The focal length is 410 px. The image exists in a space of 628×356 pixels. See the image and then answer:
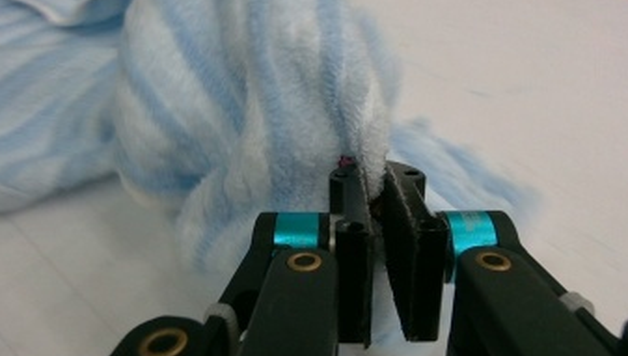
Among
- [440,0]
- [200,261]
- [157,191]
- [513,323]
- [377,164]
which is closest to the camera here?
[513,323]

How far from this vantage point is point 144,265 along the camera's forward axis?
0.497ft

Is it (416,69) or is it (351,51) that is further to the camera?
(416,69)

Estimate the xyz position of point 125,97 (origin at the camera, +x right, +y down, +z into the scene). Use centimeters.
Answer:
(-7.0, -3.0, 15.4)

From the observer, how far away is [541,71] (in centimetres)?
24.4

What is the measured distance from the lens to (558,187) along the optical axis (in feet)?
0.619

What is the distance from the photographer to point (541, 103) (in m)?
0.225

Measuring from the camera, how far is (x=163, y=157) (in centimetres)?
15.5

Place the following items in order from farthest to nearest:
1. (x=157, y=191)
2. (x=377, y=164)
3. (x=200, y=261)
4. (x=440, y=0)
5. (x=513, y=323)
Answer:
(x=440, y=0)
(x=157, y=191)
(x=200, y=261)
(x=377, y=164)
(x=513, y=323)

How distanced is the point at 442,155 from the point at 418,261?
127mm

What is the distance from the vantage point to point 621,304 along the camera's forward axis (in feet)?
0.505

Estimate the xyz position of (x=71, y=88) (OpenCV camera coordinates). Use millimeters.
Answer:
(-118, -44, 202)

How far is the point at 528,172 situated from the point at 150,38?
0.579 ft

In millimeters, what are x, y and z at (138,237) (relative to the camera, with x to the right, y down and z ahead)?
(-67, 23, 158)

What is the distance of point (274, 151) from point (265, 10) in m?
0.043

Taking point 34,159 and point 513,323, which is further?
point 34,159

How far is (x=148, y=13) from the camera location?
0.153 m

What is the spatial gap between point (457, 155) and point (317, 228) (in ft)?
0.440

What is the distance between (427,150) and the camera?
197 mm

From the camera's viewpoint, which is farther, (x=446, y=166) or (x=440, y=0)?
(x=440, y=0)

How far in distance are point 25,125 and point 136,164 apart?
0.228 ft

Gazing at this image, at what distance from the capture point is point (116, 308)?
0.466ft

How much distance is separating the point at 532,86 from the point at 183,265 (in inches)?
8.43
